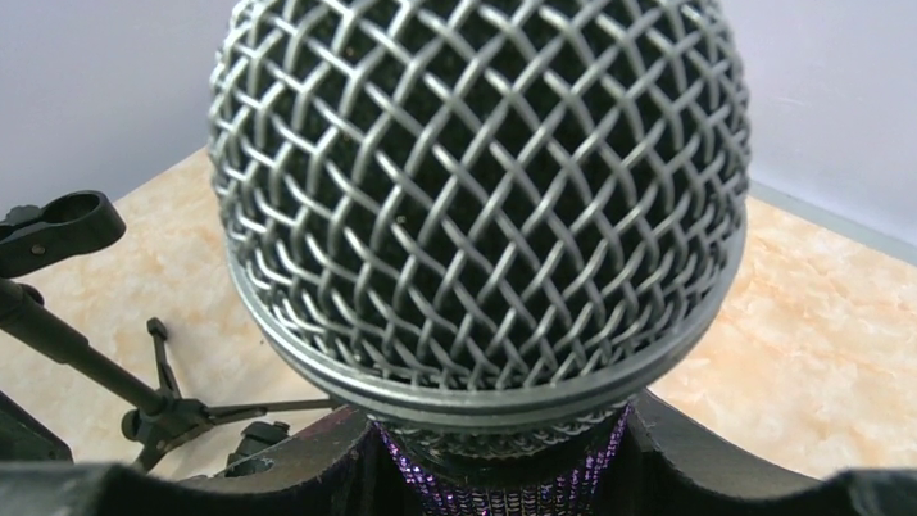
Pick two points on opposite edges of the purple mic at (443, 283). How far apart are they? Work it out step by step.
Real size ≈ 6.0 cm
Opposite edges: (236, 283), (730, 283)
Apparent size = 730 − 236 = 494 px
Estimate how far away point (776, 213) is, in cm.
45.0
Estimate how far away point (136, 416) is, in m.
0.37
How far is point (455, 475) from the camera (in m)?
0.08
